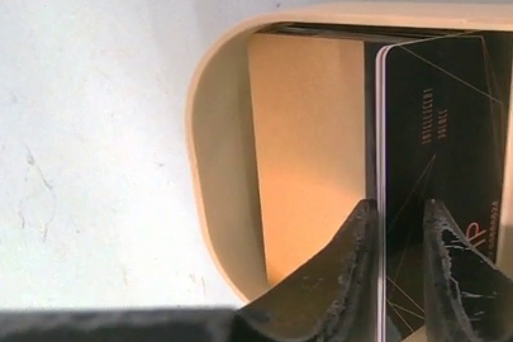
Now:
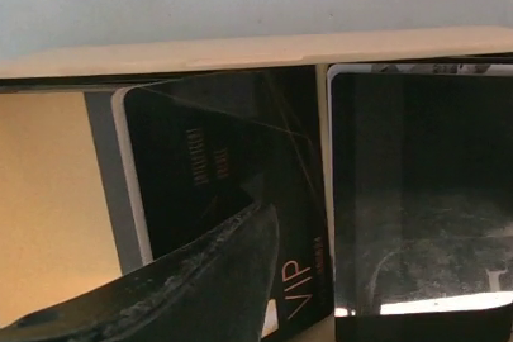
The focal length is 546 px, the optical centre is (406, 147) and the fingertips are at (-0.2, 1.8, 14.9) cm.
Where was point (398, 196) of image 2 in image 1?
out of view
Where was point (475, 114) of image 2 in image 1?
out of view
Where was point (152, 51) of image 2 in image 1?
[424, 9]
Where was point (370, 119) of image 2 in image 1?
out of view
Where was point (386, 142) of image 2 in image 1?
out of view
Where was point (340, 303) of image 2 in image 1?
out of view
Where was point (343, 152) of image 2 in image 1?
out of view
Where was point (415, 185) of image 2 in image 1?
out of view
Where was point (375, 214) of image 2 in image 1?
out of view
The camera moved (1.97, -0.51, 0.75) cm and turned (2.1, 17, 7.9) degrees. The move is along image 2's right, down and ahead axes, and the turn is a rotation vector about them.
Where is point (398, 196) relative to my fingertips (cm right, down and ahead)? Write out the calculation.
Same point in image 1: out of view, so can't triangulate
Estimated depth ≈ 15.4 cm
Right of the camera = (x − centre x) × depth / focal length = (398 − 406) × 15.4 / 546 = -0.2 cm
Down from the camera = (y − centre y) × depth / focal length = (196 − 147) × 15.4 / 546 = 1.4 cm
Offset = (right, down, depth) − fingertips = (-0.2, 1.4, 15.4) − (-0.2, 1.8, 14.9) = (0.0, -0.4, 0.5) cm
Would closing now pinch that exact spot? maybe
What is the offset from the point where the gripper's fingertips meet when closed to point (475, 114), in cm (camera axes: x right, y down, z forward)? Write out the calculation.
Same point in image 1: out of view, so can't triangulate
Estimated depth ≈ 14.7 cm
Right of the camera = (x − centre x) × depth / focal length = (475 − 406) × 14.7 / 546 = 1.9 cm
Down from the camera = (y − centre y) × depth / focal length = (114 − 147) × 14.7 / 546 = -0.9 cm
Offset = (right, down, depth) − fingertips = (1.9, -0.9, 14.7) − (-0.2, 1.8, 14.9) = (2.1, -2.7, -0.2) cm
Would closing now pinch that exact spot? no
